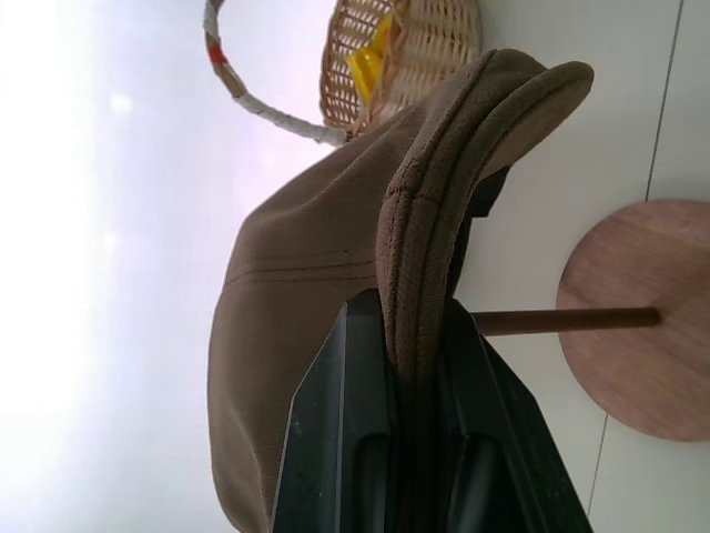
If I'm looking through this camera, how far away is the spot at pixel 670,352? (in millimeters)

245

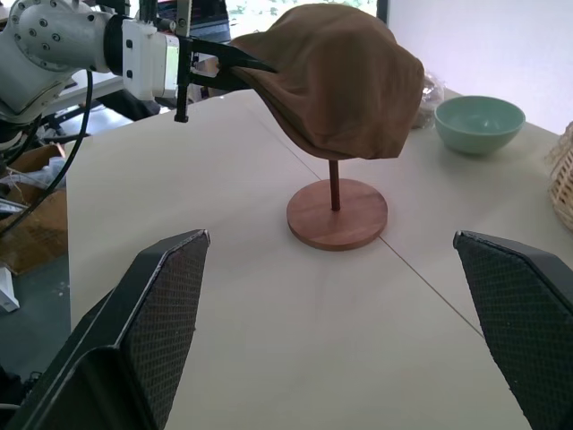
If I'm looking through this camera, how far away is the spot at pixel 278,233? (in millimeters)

493

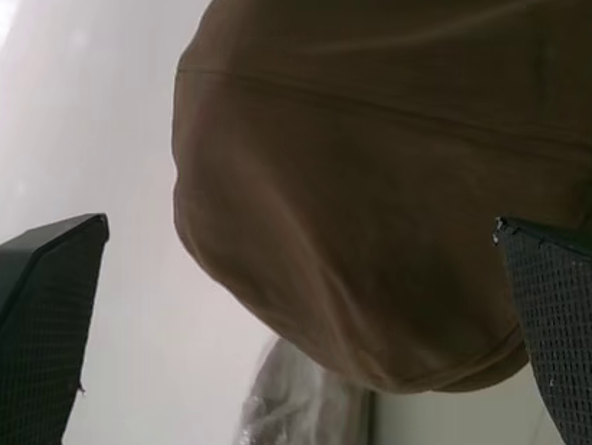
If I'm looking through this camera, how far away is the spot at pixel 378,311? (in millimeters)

164

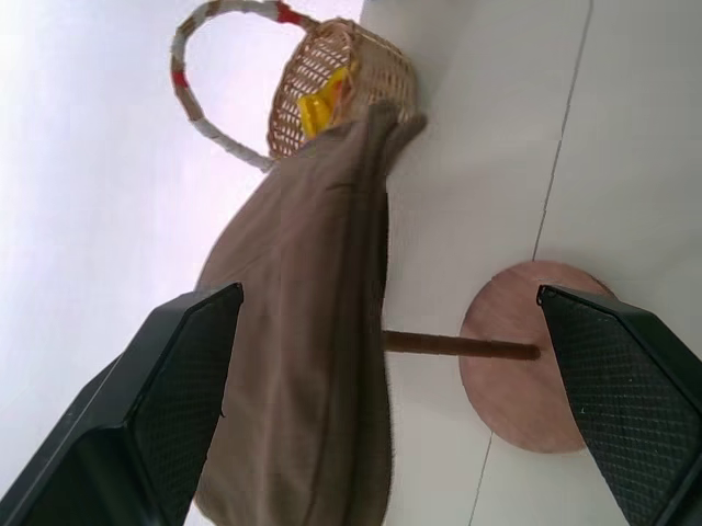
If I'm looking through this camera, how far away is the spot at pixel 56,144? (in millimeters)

569

